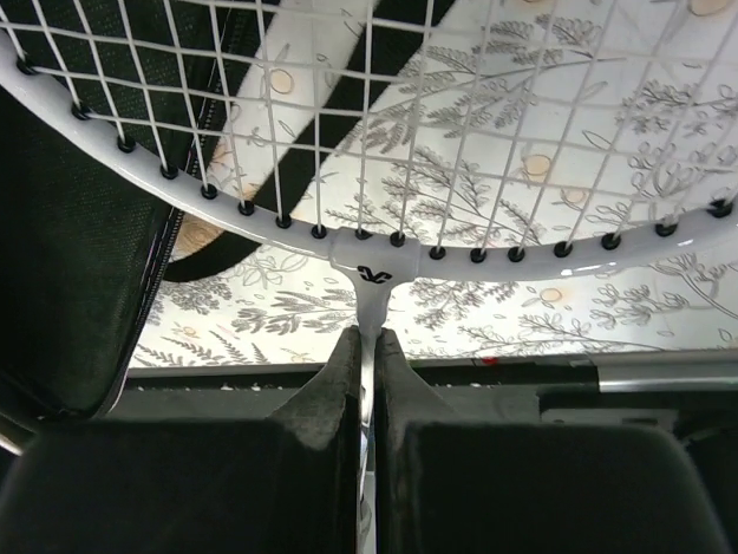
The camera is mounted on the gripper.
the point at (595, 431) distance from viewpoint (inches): 1.3
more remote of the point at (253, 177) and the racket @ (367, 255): point at (253, 177)
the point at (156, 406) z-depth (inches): 15.4
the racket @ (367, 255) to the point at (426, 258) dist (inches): 0.6
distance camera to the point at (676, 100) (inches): 5.8
